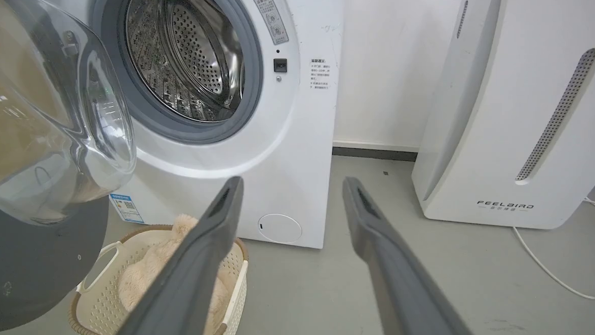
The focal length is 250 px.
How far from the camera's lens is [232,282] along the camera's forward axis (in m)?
0.522

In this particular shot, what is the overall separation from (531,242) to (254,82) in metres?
0.846

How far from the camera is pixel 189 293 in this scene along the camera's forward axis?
6.3cm

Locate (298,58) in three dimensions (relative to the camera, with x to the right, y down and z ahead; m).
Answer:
(0.000, -0.176, 0.398)

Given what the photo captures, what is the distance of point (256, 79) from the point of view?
433mm

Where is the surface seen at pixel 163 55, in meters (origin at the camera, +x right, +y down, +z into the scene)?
(-0.348, -0.292, 0.628)

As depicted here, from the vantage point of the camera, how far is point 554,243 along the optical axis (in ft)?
2.222

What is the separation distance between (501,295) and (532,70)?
1.610 feet

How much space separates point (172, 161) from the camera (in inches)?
22.59

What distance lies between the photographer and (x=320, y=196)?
54.2 cm

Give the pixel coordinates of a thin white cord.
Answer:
(561, 284)

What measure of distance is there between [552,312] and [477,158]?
14.65 inches

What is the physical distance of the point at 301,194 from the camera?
0.546m

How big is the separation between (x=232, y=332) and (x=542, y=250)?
0.813 metres

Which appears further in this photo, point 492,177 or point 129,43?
point 492,177

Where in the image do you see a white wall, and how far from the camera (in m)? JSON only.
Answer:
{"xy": [385, 66], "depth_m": 0.828}

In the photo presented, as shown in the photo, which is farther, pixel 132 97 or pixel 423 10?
pixel 423 10

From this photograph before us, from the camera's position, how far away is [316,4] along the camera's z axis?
342 mm

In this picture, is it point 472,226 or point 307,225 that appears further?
point 472,226
